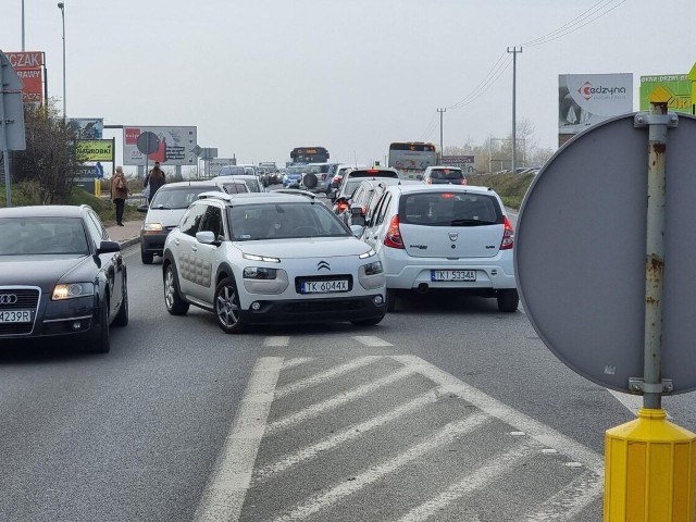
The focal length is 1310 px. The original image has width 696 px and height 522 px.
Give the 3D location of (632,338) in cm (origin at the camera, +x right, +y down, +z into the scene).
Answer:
(85, 23, 394)

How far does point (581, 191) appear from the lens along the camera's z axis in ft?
13.1

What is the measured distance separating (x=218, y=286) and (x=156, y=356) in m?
2.05

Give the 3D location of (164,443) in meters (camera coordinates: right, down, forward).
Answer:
(-1.08, 1.07, 7.64)

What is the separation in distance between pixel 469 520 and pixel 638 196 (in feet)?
7.52

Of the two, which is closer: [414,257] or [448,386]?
[448,386]

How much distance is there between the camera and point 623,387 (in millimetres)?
3966

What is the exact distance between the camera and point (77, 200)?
41.4 m

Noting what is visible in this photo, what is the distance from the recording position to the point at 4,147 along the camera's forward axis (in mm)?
18944

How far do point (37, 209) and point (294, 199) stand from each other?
2.91m

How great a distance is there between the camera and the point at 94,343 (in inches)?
466

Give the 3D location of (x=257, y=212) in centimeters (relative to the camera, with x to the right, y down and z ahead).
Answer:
(-101, -54, 1446)

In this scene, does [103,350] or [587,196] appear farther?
[103,350]

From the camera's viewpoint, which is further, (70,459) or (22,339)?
(22,339)

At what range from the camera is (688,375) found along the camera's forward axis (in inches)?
154

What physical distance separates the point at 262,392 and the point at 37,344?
3846mm

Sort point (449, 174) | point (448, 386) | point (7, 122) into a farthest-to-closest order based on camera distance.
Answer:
point (449, 174)
point (7, 122)
point (448, 386)

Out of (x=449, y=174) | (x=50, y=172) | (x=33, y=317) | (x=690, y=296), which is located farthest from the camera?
(x=449, y=174)

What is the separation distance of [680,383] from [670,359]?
0.08 m

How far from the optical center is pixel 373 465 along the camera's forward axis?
690 centimetres

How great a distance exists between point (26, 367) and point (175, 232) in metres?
4.97

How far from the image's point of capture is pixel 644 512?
395 centimetres

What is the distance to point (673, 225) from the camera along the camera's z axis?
3.90 meters
